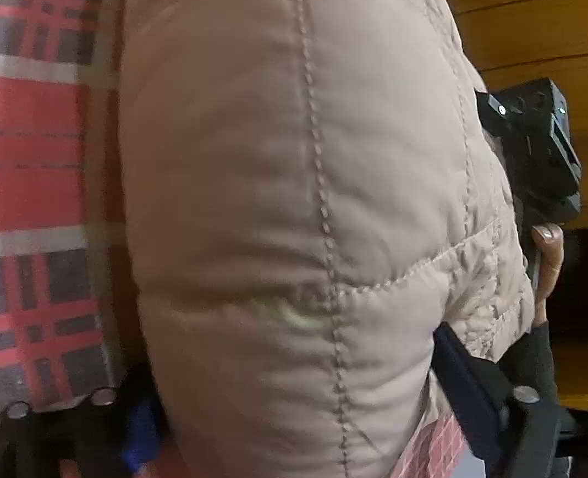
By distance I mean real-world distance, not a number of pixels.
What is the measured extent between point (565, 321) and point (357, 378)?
8.496ft

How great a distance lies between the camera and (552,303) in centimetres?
184.4

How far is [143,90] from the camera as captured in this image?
0.237 ft

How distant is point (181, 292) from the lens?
7.6 cm

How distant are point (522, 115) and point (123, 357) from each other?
21.3 centimetres

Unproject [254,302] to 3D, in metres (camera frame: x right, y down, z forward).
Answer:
(-0.008, 0.013, 0.070)

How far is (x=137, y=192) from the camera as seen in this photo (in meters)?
0.079

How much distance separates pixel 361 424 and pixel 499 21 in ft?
5.845

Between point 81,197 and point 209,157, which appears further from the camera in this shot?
point 81,197

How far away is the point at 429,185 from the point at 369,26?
0.134ft

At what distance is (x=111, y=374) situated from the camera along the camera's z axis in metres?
0.094

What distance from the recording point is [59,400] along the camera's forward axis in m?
0.078

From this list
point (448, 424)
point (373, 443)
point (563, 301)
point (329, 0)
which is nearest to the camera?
point (329, 0)

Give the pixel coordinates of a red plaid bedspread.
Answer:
[12,191]

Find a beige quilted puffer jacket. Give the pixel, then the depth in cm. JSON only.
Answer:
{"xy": [303, 191], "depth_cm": 6.5}

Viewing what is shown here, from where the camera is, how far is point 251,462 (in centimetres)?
7.8

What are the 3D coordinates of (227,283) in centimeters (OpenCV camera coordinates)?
(-1.4, 0.9, 7.0)

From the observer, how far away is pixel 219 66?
6.3cm

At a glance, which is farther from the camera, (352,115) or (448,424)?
(448,424)
